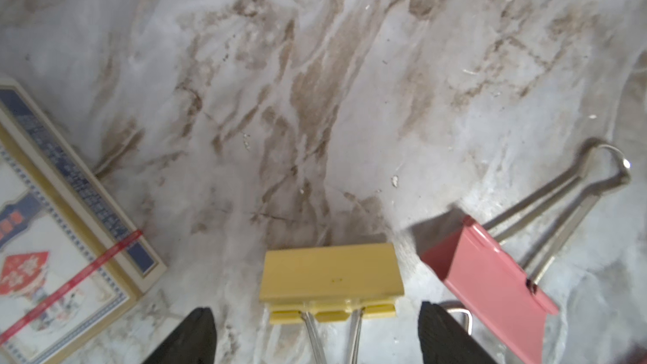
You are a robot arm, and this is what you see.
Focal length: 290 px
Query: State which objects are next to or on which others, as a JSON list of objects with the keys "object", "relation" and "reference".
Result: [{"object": "yellow binder clip", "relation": "next to", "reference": "pink binder clip"}, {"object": "yellow binder clip", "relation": "on", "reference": "marbled surface"}, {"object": "pink binder clip", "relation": "on", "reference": "marbled surface"}, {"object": "printed box", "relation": "on", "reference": "marbled surface"}]
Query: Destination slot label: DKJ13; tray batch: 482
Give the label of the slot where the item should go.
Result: The item should go in the slot labelled DKJ13.
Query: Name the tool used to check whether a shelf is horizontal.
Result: A spirit level
Query: Between the printed card box at [12, 218] and the yellow clip at [330, 274], which sits closer to the tool tip? Reply in plain English.
Result: The closer one is the yellow clip.
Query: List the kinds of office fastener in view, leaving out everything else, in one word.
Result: Clips
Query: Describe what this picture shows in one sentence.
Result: A gripper's dark fingertips reach toward binder clips lying on a marbled surface, with a printed box at the left edge.
Query: Is the pink clip at [491, 276] less than 30 mm from where the fingers end?
Result: No
